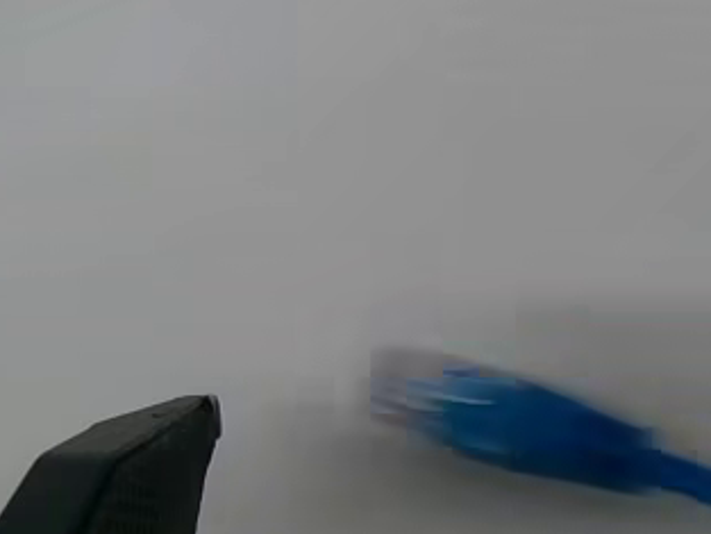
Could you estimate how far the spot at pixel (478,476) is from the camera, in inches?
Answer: Roughly 4.8 inches from the viewpoint.
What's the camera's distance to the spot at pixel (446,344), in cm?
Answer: About 13.5 centimetres from the camera.
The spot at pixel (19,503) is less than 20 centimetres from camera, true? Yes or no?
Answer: Yes.
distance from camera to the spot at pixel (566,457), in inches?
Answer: Estimated at 4.6 inches.
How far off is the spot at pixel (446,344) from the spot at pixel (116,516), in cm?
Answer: Close to 7.1 centimetres.
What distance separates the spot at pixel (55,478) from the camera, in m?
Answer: 0.073 metres.
